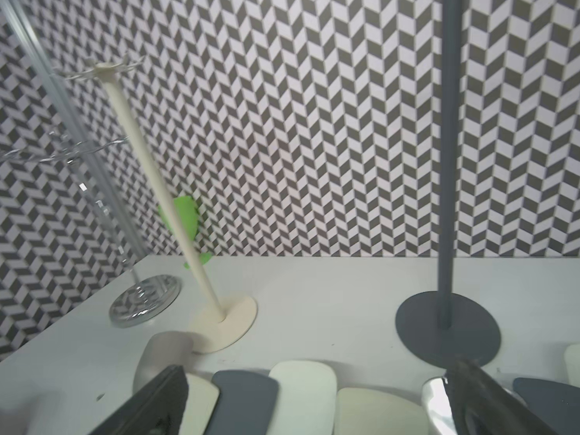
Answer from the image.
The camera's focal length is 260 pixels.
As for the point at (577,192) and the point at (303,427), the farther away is the point at (577,192).
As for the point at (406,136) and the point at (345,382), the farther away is the point at (406,136).
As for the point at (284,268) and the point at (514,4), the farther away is the point at (284,268).
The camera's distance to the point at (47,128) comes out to 26 inches.
